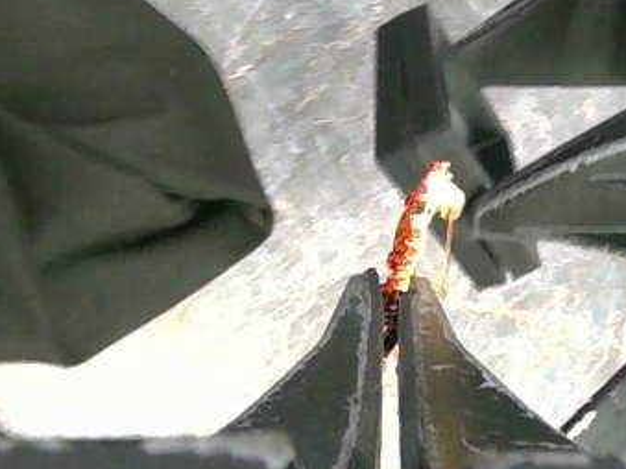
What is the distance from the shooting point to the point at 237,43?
0.972 feet

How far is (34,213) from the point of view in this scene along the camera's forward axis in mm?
228

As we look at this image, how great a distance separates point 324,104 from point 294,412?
24.5cm

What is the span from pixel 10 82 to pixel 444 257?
0.658ft

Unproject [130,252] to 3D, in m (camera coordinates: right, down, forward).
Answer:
(-0.055, 0.005, 0.253)

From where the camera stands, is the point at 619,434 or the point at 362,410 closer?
the point at 362,410

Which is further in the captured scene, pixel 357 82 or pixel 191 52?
pixel 357 82

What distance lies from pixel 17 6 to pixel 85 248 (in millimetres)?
71

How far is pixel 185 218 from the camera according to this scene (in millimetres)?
268

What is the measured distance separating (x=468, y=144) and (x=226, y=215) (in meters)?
0.09

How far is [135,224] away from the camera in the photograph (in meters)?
0.25

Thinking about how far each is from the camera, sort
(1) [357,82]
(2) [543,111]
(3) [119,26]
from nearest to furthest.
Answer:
(3) [119,26] → (1) [357,82] → (2) [543,111]

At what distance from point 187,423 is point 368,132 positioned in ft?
0.45

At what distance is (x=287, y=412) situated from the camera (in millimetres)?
86

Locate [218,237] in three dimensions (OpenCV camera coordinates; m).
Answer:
(-0.031, 0.001, 0.274)

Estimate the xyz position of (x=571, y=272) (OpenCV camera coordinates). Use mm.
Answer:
(141, 21, 423)

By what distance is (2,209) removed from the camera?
0.681 ft

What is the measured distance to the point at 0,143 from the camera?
22.3 centimetres

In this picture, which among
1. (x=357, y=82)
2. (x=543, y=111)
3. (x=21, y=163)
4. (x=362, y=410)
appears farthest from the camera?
(x=543, y=111)

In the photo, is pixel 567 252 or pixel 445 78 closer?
pixel 445 78

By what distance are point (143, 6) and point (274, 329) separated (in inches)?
4.95

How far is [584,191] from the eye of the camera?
0.712ft

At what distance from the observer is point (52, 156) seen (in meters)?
0.23
